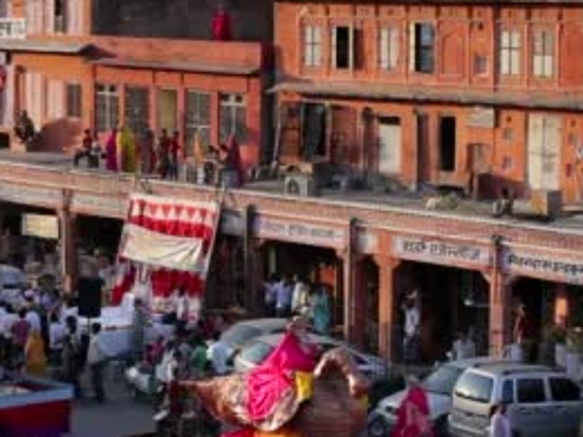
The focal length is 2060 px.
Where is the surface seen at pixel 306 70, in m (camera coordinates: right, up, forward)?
(0.34, 3.45, 47.96)

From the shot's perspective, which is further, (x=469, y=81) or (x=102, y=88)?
(x=102, y=88)

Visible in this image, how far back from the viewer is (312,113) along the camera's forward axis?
157ft

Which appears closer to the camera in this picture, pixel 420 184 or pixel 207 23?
pixel 420 184

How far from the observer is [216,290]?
46.4 m

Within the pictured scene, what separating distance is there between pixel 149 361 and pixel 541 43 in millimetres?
10828

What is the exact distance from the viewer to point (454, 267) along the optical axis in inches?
1627

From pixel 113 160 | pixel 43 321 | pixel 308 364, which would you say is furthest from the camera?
pixel 113 160

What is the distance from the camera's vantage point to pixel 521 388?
33.4 metres

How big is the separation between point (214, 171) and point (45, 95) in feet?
34.6

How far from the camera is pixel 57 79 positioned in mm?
55161

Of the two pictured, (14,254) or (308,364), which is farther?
(14,254)

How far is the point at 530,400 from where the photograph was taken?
33511 mm

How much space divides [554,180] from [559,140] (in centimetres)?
87

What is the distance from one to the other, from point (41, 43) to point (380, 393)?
22684mm

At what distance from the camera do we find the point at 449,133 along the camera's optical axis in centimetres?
4488

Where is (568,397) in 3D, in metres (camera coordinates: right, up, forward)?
(4.56, -2.96, 34.02)

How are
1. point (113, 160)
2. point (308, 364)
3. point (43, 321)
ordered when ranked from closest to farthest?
point (308, 364), point (43, 321), point (113, 160)

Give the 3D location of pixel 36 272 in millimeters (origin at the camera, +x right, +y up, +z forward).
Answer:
(-6287, -1329, 50860)

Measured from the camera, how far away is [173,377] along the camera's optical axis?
3269 cm

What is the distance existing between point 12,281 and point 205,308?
4.51 metres

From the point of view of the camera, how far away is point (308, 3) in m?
47.7

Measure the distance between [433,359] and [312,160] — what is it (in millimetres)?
6713
